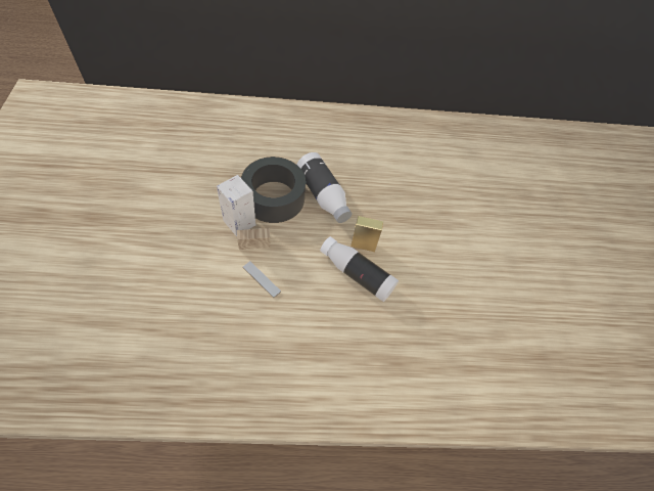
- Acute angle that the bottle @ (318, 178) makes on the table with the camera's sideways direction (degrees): 62
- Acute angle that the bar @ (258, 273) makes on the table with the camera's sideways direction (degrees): 44
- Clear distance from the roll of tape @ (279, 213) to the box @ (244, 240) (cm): 3.2
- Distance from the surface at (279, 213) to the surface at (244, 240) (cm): 8.0
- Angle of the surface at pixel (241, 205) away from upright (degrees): 0
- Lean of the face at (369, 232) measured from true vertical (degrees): 1
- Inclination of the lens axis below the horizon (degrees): 57
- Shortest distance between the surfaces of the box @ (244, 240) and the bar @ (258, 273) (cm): 2.6
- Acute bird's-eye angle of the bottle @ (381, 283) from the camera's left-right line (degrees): 38
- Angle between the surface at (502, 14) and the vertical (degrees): 0
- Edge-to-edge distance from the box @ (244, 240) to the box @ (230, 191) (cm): 0.8
